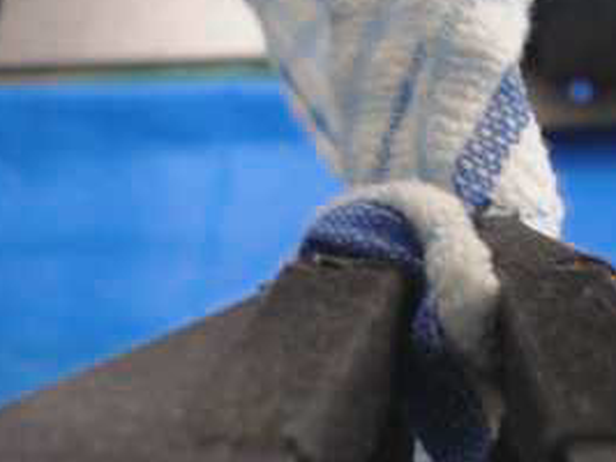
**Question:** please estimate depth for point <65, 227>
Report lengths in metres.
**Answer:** 0.706 metres

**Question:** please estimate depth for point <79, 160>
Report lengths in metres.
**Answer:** 0.735 metres

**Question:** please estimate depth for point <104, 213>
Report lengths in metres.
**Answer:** 0.709 metres

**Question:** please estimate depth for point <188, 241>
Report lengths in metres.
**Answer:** 0.687 metres

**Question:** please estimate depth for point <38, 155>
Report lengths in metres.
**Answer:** 0.742 metres

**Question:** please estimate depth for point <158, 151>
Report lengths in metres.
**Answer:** 0.732 metres

